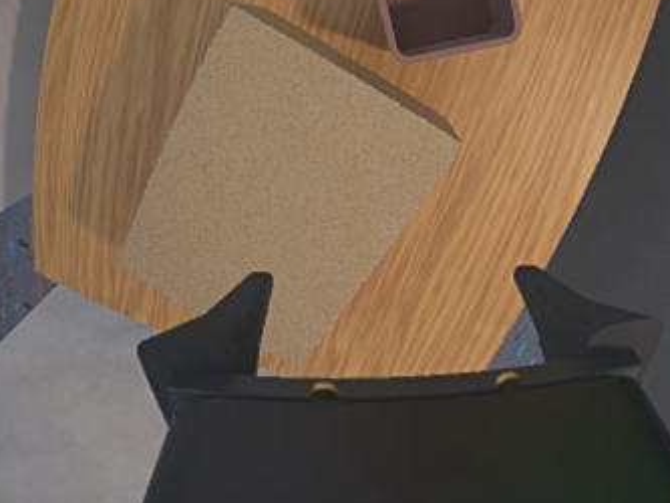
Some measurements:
1. The spot at (125,176) — depth, in meters?
0.433
2. From this vantage point, how far off is the box located at (284,178), in meters?
0.322
3. Say the depth of the spot at (1,63). Use meters.
0.466
4. How far from the camera would you say the spot at (290,151) is, in meters?
0.312
